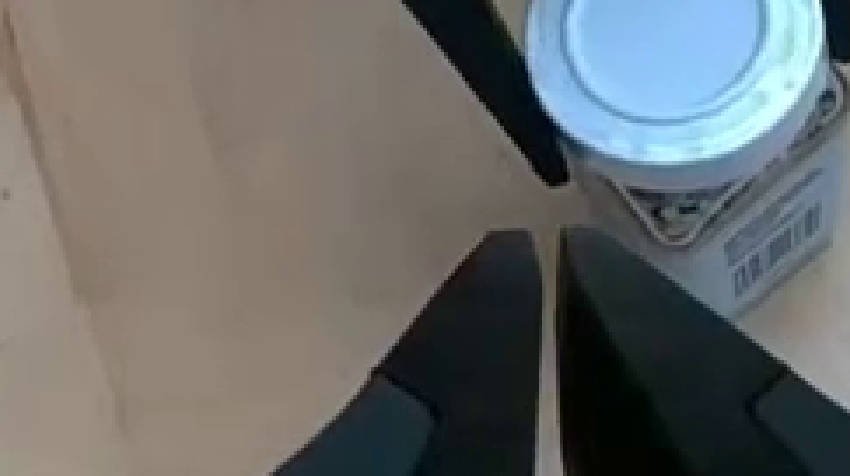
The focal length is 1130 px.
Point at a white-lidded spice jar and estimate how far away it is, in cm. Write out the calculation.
Pixel: (680, 54)
Edges: (576, 162), (824, 48)
Size in pixels = √((824 - 576)² + (162 - 48)²) = 273 px
Actual size ≈ 4.0 cm
Distance = focal length · actual size / size in pixels = 1130 · 4.0 / 273 = 16.6 cm
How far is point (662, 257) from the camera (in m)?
0.196
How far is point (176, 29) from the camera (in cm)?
32.6
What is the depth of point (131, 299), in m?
0.295
